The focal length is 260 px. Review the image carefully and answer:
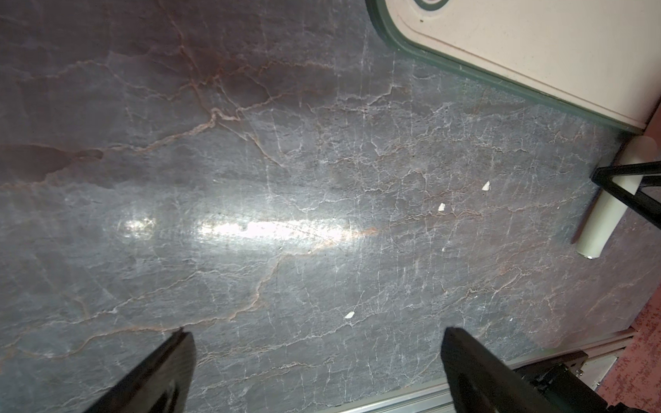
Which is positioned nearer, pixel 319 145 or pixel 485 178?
pixel 319 145

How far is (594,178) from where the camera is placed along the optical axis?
0.296 metres

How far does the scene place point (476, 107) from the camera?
196 mm

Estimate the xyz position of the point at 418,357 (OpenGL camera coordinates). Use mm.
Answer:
(97, -157, -302)

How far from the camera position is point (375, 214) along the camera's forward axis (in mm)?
198

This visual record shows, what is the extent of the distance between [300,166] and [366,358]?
200 millimetres

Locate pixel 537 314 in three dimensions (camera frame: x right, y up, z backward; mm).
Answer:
(287, -140, -382)

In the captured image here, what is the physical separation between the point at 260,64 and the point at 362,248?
13.8 cm

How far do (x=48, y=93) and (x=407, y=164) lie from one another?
0.197 m

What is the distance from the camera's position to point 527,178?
0.833ft

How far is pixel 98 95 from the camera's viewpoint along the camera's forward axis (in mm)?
109

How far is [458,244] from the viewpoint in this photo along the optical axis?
252 mm

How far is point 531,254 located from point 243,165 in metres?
0.334

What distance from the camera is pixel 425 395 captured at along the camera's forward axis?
343 millimetres

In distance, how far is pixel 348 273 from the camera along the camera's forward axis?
21.1 cm

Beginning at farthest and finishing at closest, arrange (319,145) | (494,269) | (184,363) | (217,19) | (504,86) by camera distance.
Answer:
1. (494,269)
2. (504,86)
3. (319,145)
4. (217,19)
5. (184,363)

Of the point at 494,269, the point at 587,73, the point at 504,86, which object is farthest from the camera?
the point at 494,269

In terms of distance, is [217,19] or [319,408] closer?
[217,19]

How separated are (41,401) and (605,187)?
50.0 cm

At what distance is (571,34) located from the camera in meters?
0.194

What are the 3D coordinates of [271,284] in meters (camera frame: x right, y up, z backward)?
(-0.042, -0.051, -0.185)

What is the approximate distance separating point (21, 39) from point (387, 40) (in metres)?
0.165

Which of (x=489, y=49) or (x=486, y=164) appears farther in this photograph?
(x=486, y=164)
